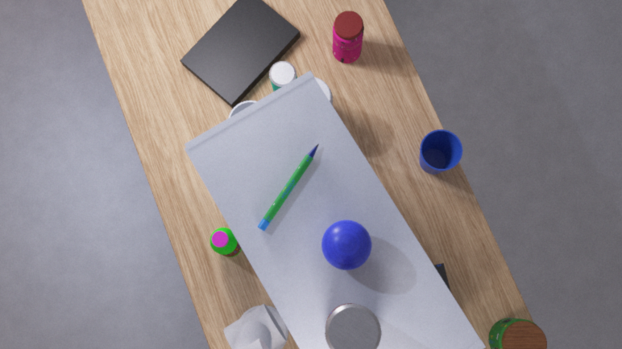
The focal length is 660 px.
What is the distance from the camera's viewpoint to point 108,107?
2161 millimetres

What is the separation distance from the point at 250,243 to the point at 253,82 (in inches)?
21.80

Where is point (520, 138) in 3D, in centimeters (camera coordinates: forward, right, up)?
(210.4, 66.7, 11.4)

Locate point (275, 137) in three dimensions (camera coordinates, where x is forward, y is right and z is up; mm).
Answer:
(936, -51, 53)

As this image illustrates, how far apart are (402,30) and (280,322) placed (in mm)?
1241

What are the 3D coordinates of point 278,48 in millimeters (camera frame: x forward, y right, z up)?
(1386, -69, 266)

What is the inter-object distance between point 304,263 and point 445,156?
56.3 cm

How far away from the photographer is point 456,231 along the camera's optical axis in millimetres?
1335

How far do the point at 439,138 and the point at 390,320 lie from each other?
1.722 ft

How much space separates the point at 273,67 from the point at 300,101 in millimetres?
347

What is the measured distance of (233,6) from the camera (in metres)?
1.41

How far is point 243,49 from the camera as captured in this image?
4.552 feet

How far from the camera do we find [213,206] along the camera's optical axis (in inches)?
53.47

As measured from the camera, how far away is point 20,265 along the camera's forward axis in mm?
2069

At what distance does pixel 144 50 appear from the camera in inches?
56.19

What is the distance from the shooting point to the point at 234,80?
1.38m

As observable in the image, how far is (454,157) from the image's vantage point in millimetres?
1303

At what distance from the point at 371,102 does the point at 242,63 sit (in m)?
0.28
